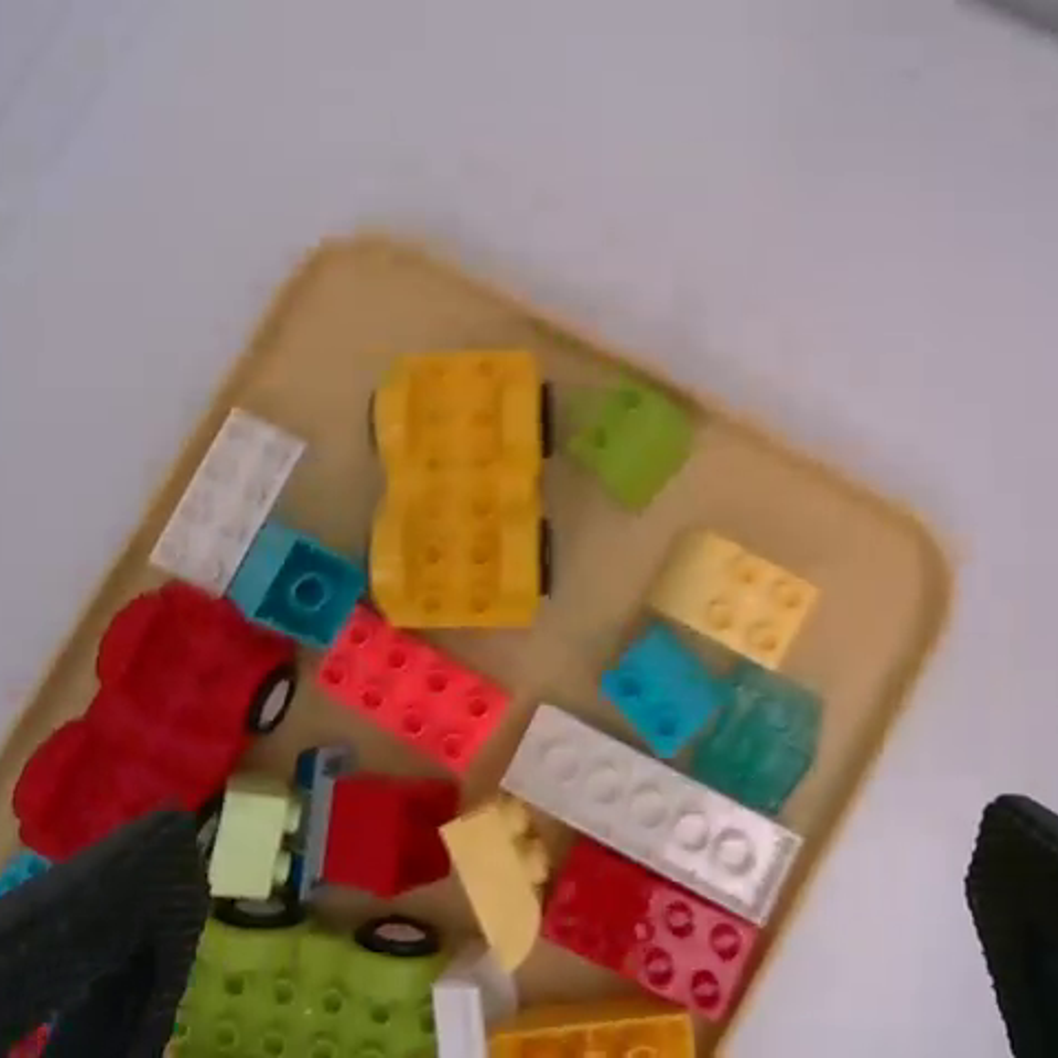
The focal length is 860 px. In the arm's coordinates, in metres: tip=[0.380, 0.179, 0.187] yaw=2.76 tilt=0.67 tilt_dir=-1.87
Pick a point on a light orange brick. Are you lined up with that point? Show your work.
Light orange brick: at (737, 598)
Spot straight below the gripper: (627, 766)
Offset right in the picture ≈ 0.039 m
Offset up in the picture ≈ 0.056 m
Picture right, in the arm's axes = (cos(yaw), sin(yaw)) = (cos(2.76), sin(2.76)) = (-0.928, 0.372)
Picture up, in the arm's axes = (-sin(yaw), cos(yaw)) = (-0.372, -0.928)
Move = offset right × picture right + offset up × picture up = 0.039 × (-0.928, 0.372) + 0.056 × (-0.372, -0.928) = (-0.057, -0.037) m
New position = tip + move = (0.380, 0.179) + (-0.057, -0.037) = (0.323, 0.142) m
Length of the move = √((-0.057)² + (-0.037)²) = 0.068 m
Lined up (within 0.02 m)? 0.068 ≥ 0.02, so no
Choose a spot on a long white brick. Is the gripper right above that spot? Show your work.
Long white brick: at (653, 810)
Spot straight below the gripper: (627, 766)
Offset right in the picture ≈ 0.009 m
Offset up in the picture ≈ -0.014 m
Picture right, in the arm's axes = (cos(yaw), sin(yaw)) = (cos(2.76), sin(2.76)) = (-0.928, 0.372)
Picture up, in the arm's axes = (-sin(yaw), cos(yaw)) = (-0.372, -0.928)
Move = offset right × picture right + offset up × picture up = 0.009 × (-0.928, 0.372) + (-0.014) × (-0.372, -0.928) = (-0.003, 0.016) m
New position = tip + move = (0.380, 0.179) + (-0.003, 0.016) = (0.377, 0.195) m
Length of the move = √((-0.003)² + 0.016²) = 0.016 m
Lined up (within 0.02 m)? 0.016 < 0.02, so yes
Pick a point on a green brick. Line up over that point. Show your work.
Green brick: at (631, 437)
Spot straight below the gripper: (627, 766)
Offset right in the picture ≈ 0.003 m
Offset up in the picture ≈ 0.111 m
Picture right, in the arm's axes = (cos(yaw), sin(yaw)) = (cos(2.76), sin(2.76)) = (-0.928, 0.372)
Picture up, in the arm's axes = (-sin(yaw), cos(yaw)) = (-0.372, -0.928)
Move = offset right × picture right + offset up × picture up = 0.003 × (-0.928, 0.372) + 0.111 × (-0.372, -0.928) = (-0.044, -0.102) m
New position = tip + move = (0.380, 0.179) + (-0.044, -0.102) = (0.336, 0.077) m
Length of the move = √((-0.044)² + (-0.102)²) = 0.111 m
Lined up already (within 0.02 m)? 0.111 ≥ 0.02, so no
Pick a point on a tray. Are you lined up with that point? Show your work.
Tray: at (895, 578)
Spot straight below the gripper: (627, 766)
Offset right in the picture ≈ 0.098 m
Offset up in the picture ≈ 0.065 m
Picture right, in the arm's axes = (cos(yaw), sin(yaw)) = (cos(2.76), sin(2.76)) = (-0.928, 0.372)
Picture up, in the arm's axes = (-sin(yaw), cos(yaw)) = (-0.372, -0.928)
Move = offset right × picture right + offset up × picture up = 0.098 × (-0.928, 0.372) + 0.065 × (-0.372, -0.928) = (-0.115, -0.024) m
New position = tip + move = (0.380, 0.179) + (-0.115, -0.024) = (0.265, 0.155) m
Length of the move = √((-0.115)² + (-0.024)²) = 0.117 m
Lined up (within 0.02 m)? 0.117 ≥ 0.02, so no
